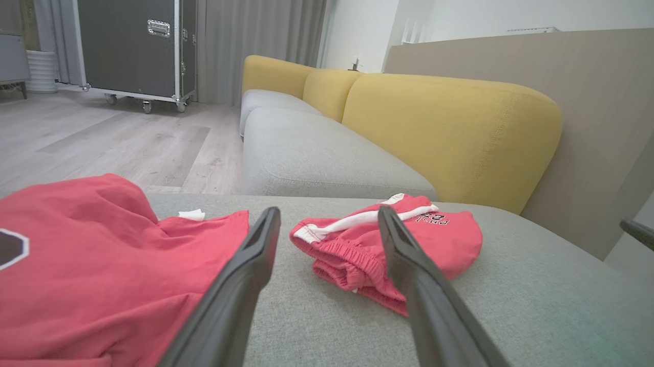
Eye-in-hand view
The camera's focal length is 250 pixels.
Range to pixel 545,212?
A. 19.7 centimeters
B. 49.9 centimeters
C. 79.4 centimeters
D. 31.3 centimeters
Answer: C
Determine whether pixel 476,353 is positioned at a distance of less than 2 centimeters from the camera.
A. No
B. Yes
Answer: A
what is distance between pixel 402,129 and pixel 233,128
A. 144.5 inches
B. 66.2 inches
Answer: B
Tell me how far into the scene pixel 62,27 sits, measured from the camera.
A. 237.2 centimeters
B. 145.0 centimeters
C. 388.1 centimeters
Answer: A
